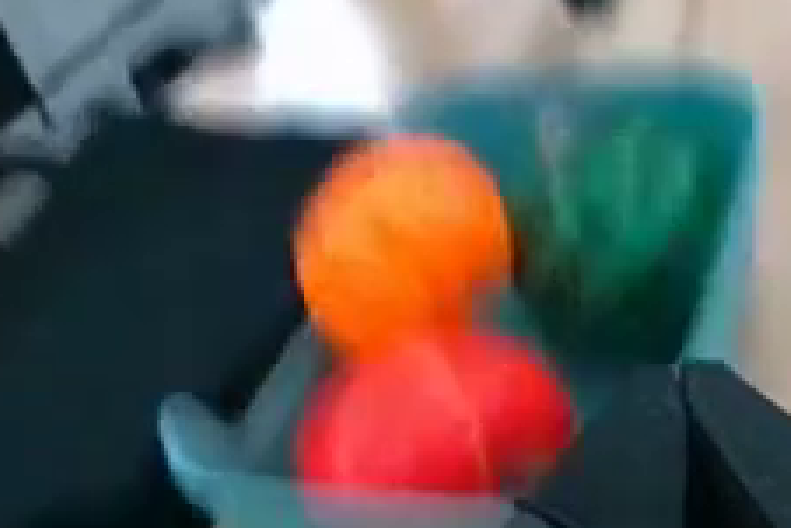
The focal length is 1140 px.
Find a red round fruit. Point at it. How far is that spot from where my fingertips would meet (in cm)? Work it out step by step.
Where the fingertips would meet: at (669, 411), depth ≈ 10.9 cm
Red round fruit: at (435, 417), depth ≈ 21.9 cm
Forward = object depth − fingertip depth = 21.9 − 10.9 = 11.0 cm
Right of the fingertips ≈ -3.4 cm
Down from the fingertips ≈ 2.0 cm
Total distance = √(forward² + right² + down²) = √(11.0² + (-3.4)² + 2.0²) = 11.7 cm
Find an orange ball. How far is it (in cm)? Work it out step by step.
Location: (404, 225)
Opposite edges: (299, 270), (503, 207)
Span in pixels = √((503 − 299)² + (270 − 207)²) = 214 px
Actual span ≈ 4.9 cm
Distance from the camera = focal length × actual span ÷ span in pixels = 1140 × 4.9 ÷ 214 = 26.1 cm
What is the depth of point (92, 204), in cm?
38.5
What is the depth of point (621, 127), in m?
0.287
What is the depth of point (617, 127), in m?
0.287
